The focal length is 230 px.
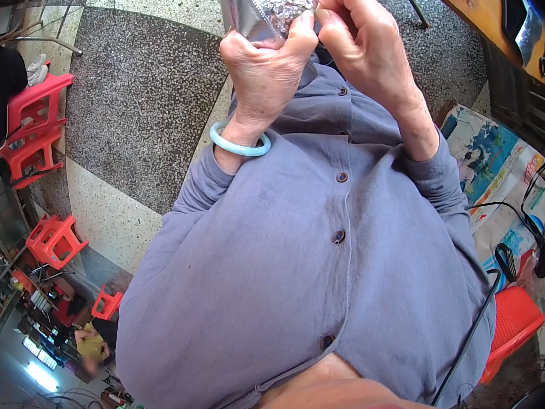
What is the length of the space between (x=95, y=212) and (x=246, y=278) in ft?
6.236

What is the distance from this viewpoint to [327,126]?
0.856ft

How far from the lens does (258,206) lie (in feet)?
0.655

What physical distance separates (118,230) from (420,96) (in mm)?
1945

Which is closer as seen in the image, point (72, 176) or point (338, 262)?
point (338, 262)

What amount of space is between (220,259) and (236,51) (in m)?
0.161

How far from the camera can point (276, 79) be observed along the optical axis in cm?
15.8

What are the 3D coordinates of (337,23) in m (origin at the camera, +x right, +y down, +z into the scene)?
(0.054, -0.133, 0.124)

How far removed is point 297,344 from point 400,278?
0.093 meters

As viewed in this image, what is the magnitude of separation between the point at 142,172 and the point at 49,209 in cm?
170.3

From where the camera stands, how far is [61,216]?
1.546 m

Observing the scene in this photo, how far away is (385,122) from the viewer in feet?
0.853

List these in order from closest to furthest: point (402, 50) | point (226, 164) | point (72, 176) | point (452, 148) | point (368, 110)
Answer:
point (402, 50)
point (226, 164)
point (368, 110)
point (452, 148)
point (72, 176)

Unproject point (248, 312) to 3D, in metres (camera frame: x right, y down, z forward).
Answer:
(-0.015, 0.076, 0.147)

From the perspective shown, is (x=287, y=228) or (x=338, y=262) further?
(x=287, y=228)

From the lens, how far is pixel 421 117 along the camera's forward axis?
16.3cm

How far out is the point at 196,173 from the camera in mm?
263

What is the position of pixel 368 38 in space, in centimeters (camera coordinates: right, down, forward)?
(7.3, -11.6, 11.9)

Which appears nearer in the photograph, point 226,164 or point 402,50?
point 402,50

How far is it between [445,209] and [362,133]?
5.92 inches

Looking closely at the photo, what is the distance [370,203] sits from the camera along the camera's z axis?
7.21 inches

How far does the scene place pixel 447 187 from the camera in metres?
0.221

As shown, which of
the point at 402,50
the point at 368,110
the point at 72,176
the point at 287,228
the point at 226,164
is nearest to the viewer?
the point at 402,50
